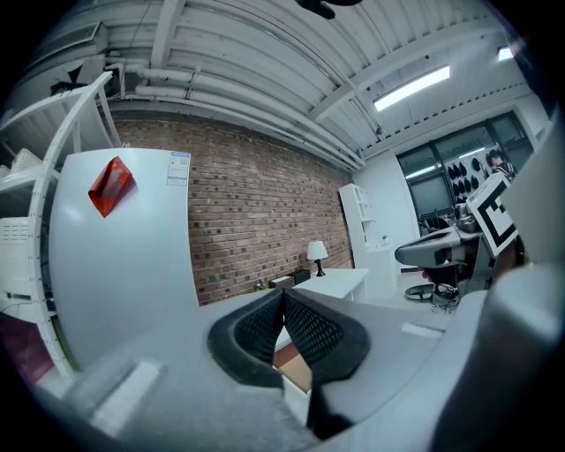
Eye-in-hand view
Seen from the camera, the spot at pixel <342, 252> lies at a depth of 207.2 cm.
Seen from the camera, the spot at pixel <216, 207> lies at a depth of 102.6 cm.
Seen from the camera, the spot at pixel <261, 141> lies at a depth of 147.0 cm.
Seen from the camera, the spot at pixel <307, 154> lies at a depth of 202.8 cm.
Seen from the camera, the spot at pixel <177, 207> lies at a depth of 35.5 cm.
